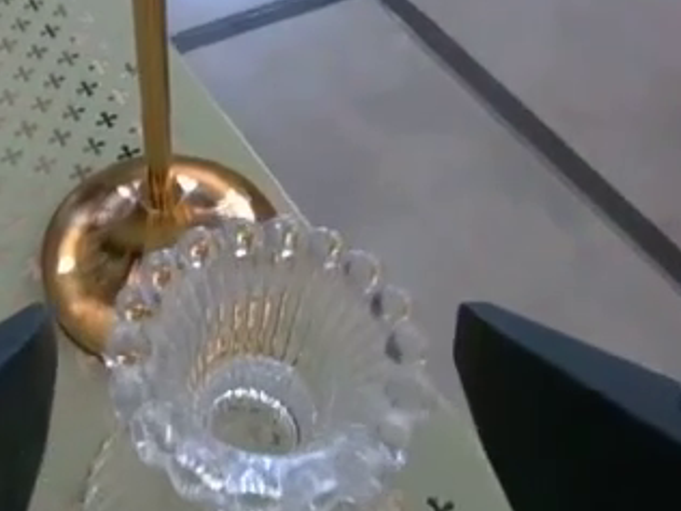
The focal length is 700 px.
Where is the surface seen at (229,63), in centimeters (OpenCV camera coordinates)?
(-26.7, -46.0, 164.1)

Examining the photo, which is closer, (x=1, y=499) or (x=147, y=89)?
(x=1, y=499)

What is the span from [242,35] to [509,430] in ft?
5.67

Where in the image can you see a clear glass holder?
(253, 402)

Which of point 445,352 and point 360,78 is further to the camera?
point 360,78

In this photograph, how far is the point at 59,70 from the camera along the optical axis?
0.22m

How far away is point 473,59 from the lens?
1.79 meters

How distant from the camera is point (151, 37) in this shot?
0.364ft

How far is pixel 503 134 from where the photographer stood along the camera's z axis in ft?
5.46

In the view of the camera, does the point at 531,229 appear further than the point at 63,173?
Yes

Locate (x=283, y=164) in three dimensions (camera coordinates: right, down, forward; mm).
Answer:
(-126, -194, 1493)

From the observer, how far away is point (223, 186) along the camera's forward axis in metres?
0.18

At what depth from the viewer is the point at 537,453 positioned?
0.09 m

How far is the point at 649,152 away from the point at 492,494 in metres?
1.71

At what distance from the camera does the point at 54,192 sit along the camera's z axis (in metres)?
0.19

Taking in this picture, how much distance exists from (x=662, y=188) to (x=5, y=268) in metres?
1.68

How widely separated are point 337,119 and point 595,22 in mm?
817

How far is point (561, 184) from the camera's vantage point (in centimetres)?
161.3
